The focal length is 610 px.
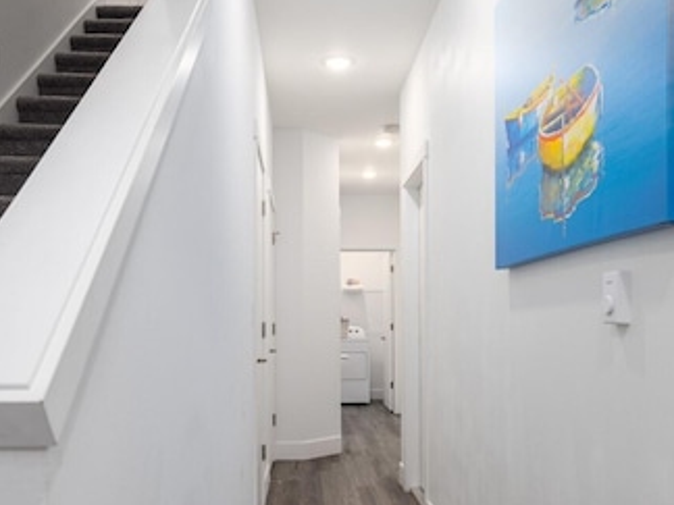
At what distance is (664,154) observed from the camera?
119cm

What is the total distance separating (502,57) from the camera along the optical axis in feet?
7.00

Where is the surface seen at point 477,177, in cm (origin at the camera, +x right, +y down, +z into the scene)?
(55, -29, 252)

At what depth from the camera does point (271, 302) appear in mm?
4534

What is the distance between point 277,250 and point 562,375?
12.0 ft

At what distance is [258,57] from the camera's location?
3.71m

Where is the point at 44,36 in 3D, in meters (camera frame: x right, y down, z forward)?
(-1.58, -1.15, 3.38)

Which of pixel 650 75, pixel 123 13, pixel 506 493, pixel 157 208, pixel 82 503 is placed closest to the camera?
pixel 82 503

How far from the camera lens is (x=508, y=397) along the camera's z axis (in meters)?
2.09

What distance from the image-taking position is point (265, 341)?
3.87 meters

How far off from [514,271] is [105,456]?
160 cm

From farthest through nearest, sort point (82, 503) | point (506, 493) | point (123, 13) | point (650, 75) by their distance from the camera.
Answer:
1. point (123, 13)
2. point (506, 493)
3. point (650, 75)
4. point (82, 503)

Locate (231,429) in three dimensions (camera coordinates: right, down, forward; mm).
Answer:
(-377, 633, 2109)

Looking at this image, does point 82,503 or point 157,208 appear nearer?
point 82,503

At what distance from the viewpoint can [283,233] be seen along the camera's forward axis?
5.16 meters

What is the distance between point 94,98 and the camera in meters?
1.07

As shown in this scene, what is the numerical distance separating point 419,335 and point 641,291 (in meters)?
2.62

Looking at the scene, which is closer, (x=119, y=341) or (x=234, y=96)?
(x=119, y=341)

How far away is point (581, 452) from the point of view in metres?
1.53

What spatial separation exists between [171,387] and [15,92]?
241 cm

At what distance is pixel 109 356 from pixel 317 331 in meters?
4.38

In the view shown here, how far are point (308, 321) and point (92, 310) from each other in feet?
14.6

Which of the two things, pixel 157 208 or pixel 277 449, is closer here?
pixel 157 208
